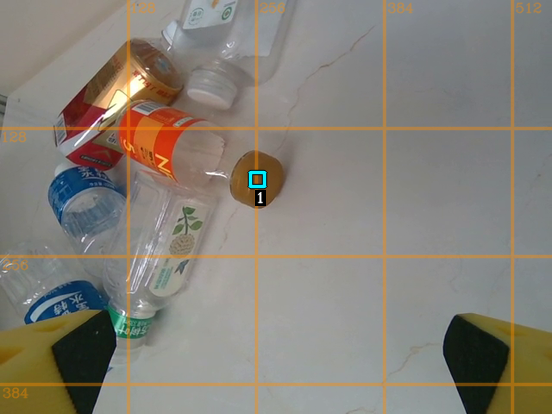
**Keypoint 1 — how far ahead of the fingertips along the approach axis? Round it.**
15cm

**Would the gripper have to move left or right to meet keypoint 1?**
Left

